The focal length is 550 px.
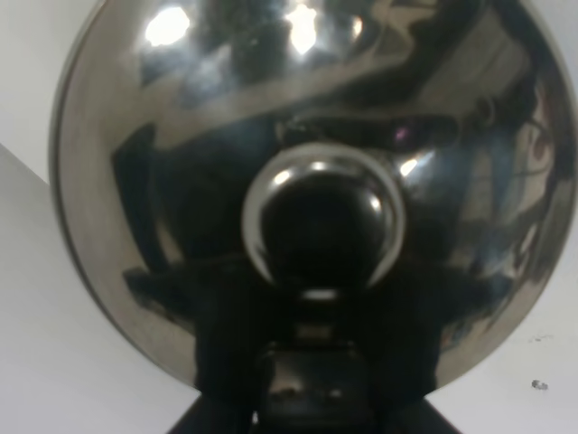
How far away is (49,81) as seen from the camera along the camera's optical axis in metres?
0.28

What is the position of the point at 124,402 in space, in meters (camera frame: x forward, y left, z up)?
(0.392, 0.116, -0.133)

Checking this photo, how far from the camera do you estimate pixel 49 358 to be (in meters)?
0.36

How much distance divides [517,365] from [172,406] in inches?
9.73

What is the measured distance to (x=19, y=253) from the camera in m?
0.37

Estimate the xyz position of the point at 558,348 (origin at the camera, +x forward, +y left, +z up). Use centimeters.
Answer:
(28.2, -13.8, -6.8)

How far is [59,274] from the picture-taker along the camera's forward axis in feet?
1.25

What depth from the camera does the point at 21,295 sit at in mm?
363

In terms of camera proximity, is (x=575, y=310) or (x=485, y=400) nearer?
(x=575, y=310)

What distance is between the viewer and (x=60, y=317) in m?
0.38

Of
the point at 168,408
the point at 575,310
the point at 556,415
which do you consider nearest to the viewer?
the point at 575,310

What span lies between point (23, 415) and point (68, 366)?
39mm

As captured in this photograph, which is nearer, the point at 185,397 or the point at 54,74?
the point at 54,74

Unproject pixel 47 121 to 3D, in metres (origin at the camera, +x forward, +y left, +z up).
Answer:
(0.308, 0.133, 0.052)

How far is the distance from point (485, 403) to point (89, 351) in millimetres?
267

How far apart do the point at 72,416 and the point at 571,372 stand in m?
0.30

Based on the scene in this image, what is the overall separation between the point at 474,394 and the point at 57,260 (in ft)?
0.96

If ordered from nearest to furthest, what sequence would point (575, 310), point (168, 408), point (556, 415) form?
point (575, 310) < point (556, 415) < point (168, 408)

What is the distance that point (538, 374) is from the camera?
30.7 cm

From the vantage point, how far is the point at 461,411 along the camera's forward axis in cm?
37.8

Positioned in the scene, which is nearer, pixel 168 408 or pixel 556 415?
pixel 556 415

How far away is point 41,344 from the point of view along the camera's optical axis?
364mm

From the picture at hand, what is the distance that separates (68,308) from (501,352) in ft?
0.92
